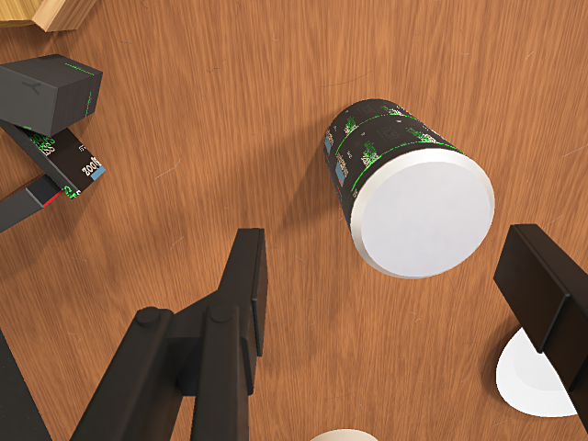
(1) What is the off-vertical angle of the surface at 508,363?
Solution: 66 deg.
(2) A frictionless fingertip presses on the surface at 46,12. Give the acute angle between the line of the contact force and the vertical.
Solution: 0 deg.
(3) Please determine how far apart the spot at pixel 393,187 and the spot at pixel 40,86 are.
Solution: 7 in.
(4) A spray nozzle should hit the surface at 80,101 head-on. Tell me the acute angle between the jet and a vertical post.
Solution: 90 deg.
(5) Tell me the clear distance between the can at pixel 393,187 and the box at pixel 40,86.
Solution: 6 in.
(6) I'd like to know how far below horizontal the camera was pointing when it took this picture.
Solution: 63 deg.
